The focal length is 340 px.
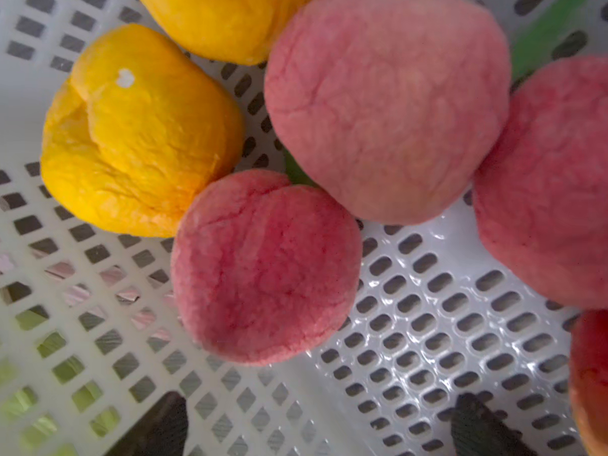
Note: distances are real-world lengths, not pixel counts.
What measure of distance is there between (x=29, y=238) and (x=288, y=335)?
10.8 centimetres

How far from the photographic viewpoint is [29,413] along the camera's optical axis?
115 mm

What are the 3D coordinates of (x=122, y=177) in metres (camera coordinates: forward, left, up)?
(0.108, 0.055, 0.015)

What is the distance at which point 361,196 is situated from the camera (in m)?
0.086

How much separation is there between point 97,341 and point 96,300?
15 mm

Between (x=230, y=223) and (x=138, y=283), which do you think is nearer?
(x=230, y=223)

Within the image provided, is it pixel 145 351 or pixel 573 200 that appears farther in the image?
pixel 145 351

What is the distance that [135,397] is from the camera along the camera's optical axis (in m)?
0.132

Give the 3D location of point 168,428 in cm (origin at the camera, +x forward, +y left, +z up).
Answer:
(8.8, 3.3, -4.6)

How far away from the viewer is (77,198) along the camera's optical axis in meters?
0.113

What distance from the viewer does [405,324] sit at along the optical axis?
14.7 cm

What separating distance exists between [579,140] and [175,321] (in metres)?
0.153

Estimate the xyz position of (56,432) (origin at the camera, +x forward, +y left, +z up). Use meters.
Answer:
(0.116, 0.078, -0.061)

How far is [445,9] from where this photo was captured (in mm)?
70

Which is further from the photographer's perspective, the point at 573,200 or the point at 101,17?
the point at 101,17

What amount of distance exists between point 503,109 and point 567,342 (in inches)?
3.70

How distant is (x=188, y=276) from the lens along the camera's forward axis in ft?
0.323

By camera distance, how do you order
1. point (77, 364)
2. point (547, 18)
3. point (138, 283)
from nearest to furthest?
point (547, 18) → point (77, 364) → point (138, 283)

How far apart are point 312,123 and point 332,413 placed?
0.142 m

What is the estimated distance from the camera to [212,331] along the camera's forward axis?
98mm

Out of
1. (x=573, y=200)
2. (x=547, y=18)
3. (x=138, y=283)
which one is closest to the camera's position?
(x=573, y=200)

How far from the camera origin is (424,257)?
0.136 metres

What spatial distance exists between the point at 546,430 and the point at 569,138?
12.0 cm
